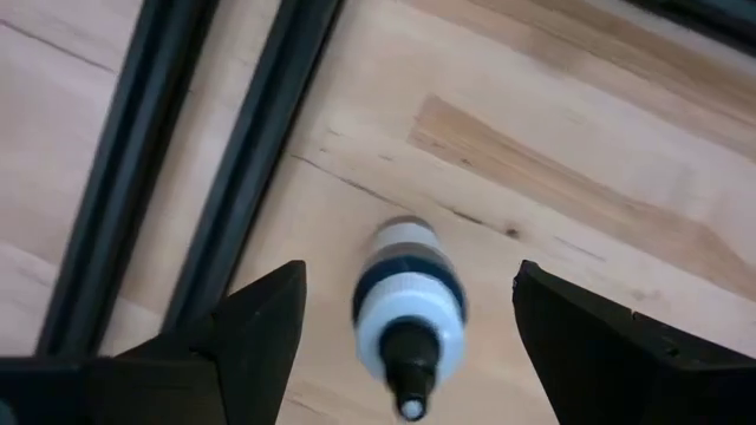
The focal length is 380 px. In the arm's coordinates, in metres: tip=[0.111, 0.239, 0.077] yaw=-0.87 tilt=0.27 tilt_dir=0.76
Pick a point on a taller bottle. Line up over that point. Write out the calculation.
Taller bottle: pixel (406, 300)
Going straight down, the gripper lands at: (416, 283)
Gap right in the picture ≈ -0.003 m
Gap up in the picture ≈ 0.000 m
Picture right, in the arm's axes = (cos(yaw), sin(yaw)) = (cos(-0.87), sin(-0.87)) = (0.645, -0.764)
Picture up, in the arm's axes = (-sin(yaw), cos(yaw)) = (0.764, 0.645)
Move = gap right · picture right + gap up · picture up = -0.003 · (0.645, -0.764) + 0.000 · (0.764, 0.645) = (-0.002, 0.002) m
New position = tip + move = (0.111, 0.239) + (-0.002, 0.002) = (0.109, 0.241) m
Distance to move = √((-0.002)² + 0.002²) = 0.003 m
Lined up already (within 0.02 m)? 0.003 < 0.02, so yes
